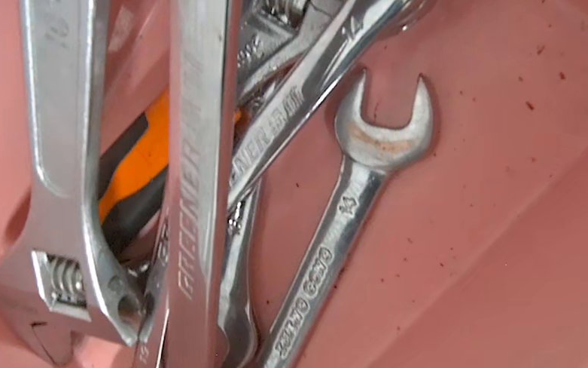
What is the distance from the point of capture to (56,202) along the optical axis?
0.164 meters

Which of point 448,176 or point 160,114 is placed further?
point 160,114

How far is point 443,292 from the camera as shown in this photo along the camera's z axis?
6.03 inches

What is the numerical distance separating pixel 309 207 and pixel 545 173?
0.073 metres

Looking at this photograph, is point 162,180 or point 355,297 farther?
point 162,180

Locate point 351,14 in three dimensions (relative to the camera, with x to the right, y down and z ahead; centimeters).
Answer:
(1.8, -4.7, 15.3)

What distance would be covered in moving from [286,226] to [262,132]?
31 millimetres

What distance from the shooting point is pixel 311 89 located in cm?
16.1

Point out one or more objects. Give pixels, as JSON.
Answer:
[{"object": "long wrench", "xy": [198, 99]}]

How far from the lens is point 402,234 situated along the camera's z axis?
158 mm

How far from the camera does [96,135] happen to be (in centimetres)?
14.8

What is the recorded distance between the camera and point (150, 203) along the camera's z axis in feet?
0.624

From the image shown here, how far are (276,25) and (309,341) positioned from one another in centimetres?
10.0

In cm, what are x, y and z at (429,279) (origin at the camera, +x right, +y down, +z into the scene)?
(4.3, 2.8, 15.6)

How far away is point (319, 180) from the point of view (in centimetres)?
16.7

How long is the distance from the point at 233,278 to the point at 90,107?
7.1 cm

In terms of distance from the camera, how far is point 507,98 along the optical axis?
0.143 m
